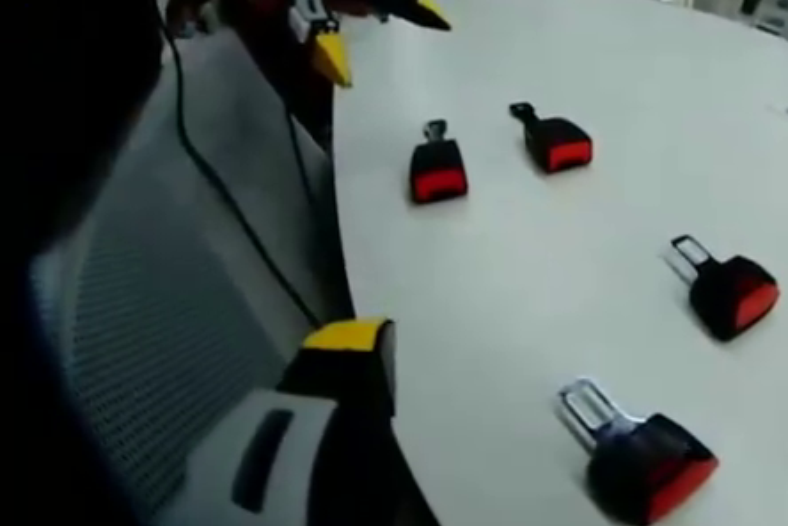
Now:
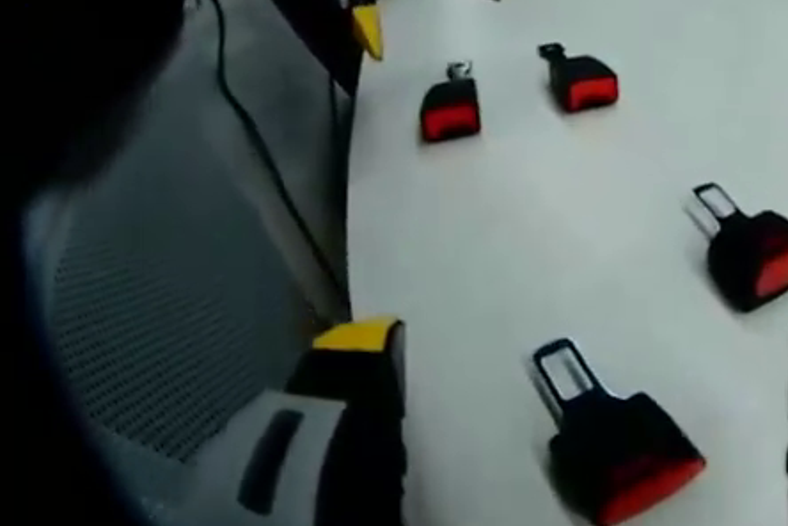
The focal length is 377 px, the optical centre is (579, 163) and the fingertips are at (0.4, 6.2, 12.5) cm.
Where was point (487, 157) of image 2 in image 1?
[477, 217]
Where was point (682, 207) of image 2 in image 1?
[660, 256]
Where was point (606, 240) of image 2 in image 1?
[599, 290]
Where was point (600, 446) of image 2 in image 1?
[631, 458]
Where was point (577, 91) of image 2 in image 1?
[556, 153]
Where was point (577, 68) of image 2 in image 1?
[552, 130]
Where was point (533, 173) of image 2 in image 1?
[523, 231]
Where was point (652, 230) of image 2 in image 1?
[637, 278]
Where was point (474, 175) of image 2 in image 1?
[468, 234]
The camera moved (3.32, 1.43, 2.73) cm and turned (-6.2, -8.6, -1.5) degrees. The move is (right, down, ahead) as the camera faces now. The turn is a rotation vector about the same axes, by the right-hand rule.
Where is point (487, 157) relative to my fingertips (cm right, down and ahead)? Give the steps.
Same point in image 1: (477, 217)
Lens distortion: small
Without the rotation = (477, 217) rotated by (6.2, 8.6, 1.5) degrees = (536, 173)
Disparity in x = 536 - 487 = 49 px
Pixels from centre = 536 - 579 = -43 px
Depth = (focal length * move right - pixels from centre * move ahead) / disparity = (377 * 3.32 - (-43) * 2.73) / 49 = (1251.64 - (-117.39)) / 49 = 1369.03 / 49 = 27.9 cm
Right of the camera ~ -7.0 cm
Down from the camera ~ -0.5 cm
From the fingertips = (right, down, depth) - fingertips = (-7.0, -0.5, 27.9) - (0.4, 6.2, 12.5) = (-7.4, -6.7, 15.4) cm
Would the fingertips close on that exact spot? no
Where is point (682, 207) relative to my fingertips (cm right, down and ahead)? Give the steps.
Same point in image 1: (660, 256)
Lens distortion: small
Without the rotation = (660, 256) rotated by (6.2, 8.6, 1.5) degrees = (717, 220)
Disparity in x = 717 - 682 = 35 px
Pixels from centre = 717 - 579 = 138 px
Depth = (focal length * move right - pixels from centre * move ahead) / disparity = (377 * 3.32 - 138 * 2.73) / 35 = (1251.64 - 376.74) / 35 = 874.9 / 35 = 25.0 cm
Right of the camera ~ 7.0 cm
Down from the camera ~ 2.9 cm
From the fingertips = (right, down, depth) - fingertips = (7.0, 2.9, 25.0) - (0.4, 6.2, 12.5) = (6.6, -3.3, 12.5) cm
Would the fingertips close on that exact spot? no
